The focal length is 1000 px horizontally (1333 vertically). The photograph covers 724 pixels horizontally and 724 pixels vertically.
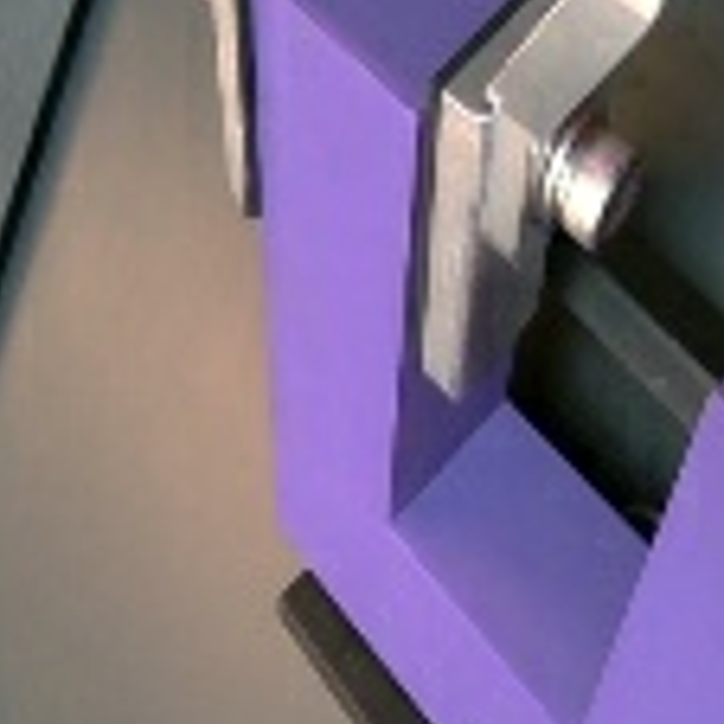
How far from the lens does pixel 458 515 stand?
0.17 m

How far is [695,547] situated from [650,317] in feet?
0.15

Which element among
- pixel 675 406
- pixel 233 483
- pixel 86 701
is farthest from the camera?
pixel 86 701

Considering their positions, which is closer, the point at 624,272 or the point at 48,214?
the point at 624,272

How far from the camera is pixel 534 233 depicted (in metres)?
0.12

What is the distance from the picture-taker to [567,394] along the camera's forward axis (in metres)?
0.20

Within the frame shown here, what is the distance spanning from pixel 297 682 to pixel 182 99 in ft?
0.40

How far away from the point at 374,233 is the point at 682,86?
0.09m

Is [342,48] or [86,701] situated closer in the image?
[342,48]

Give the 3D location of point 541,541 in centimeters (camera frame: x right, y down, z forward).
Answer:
(3.0, 2.3, 16.8)

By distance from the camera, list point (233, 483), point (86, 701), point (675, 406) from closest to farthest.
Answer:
point (675, 406) < point (233, 483) < point (86, 701)

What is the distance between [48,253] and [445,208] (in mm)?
211

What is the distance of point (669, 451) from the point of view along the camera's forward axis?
0.19 metres

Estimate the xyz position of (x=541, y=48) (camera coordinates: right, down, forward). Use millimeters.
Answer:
(19, -25, 110)

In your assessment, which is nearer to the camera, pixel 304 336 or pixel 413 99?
pixel 413 99

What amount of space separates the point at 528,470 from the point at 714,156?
6.1 centimetres

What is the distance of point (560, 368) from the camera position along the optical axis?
20.6 centimetres

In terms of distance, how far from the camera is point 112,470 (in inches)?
11.44

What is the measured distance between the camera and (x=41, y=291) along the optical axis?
0.31 meters

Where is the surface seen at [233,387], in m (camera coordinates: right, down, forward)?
(-0.034, 0.005, 0.264)

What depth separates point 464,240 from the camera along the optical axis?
12.3 centimetres

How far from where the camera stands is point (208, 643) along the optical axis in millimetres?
270

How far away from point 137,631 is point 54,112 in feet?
0.40
